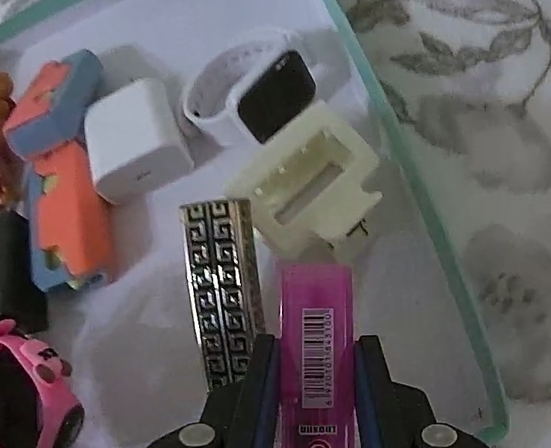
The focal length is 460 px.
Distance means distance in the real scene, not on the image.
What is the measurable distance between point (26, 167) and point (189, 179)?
0.103 metres

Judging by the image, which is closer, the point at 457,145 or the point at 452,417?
the point at 452,417

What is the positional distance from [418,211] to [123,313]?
0.128 metres

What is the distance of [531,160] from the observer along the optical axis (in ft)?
0.577

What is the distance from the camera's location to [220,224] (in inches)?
5.84

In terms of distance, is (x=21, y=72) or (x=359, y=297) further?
(x=21, y=72)

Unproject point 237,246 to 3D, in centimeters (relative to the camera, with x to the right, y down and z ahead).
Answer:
(-1.2, 0.7, 14.9)

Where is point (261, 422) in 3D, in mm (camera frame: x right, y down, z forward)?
(-3, 38, 84)

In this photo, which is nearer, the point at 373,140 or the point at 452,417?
the point at 452,417

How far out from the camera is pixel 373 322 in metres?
0.163

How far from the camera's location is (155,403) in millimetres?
169

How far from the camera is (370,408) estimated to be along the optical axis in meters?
0.086

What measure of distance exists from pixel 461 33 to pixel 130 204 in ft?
0.603

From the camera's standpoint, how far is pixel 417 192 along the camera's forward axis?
0.156 m

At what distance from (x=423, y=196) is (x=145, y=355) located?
124mm

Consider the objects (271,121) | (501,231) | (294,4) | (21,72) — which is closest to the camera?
(501,231)

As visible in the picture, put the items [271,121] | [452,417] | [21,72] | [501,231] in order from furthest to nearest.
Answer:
[21,72] → [271,121] → [501,231] → [452,417]

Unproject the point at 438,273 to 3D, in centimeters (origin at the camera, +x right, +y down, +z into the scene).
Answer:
(6.1, 1.9, 16.4)

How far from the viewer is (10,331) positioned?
0.141 metres

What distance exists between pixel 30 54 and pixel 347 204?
24.6 centimetres

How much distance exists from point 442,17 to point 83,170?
194 millimetres

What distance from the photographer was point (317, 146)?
165mm

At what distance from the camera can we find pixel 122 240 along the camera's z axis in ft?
0.648
